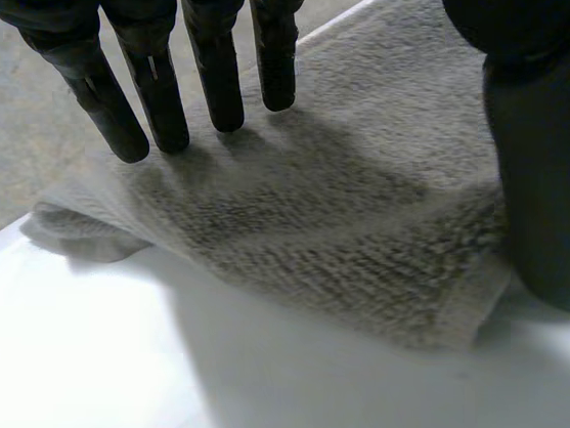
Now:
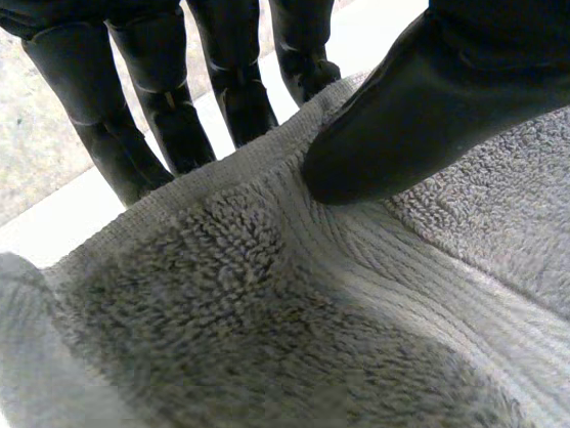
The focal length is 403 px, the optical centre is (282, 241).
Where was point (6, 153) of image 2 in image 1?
[61, 121]
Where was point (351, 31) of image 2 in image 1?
out of view
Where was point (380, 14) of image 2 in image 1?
out of view
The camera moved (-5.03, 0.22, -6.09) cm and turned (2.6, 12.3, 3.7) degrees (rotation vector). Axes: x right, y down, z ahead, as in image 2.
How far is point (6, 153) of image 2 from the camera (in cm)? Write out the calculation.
Same point in image 1: (61, 121)
Lens distortion: small
Without the rotation = (61, 121) rotated by (-2.6, -12.3, -3.7) degrees = (-73, 143)
Disparity in x = -73 - 6 = -79 px
Pixels from centre = -73 - 282 = -355 px
Depth = (focal length * move right - pixels from centre * move ahead) / disparity = (403 * (-5.03) - (-355) * (-6.09)) / (-79) = (-2027.09 - 2161.95) / (-79) = -4189.04 / (-79) = 53.0 cm
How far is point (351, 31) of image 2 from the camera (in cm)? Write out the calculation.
Same point in image 1: out of view, so can't triangulate
Depth by eye: about 62.0 cm
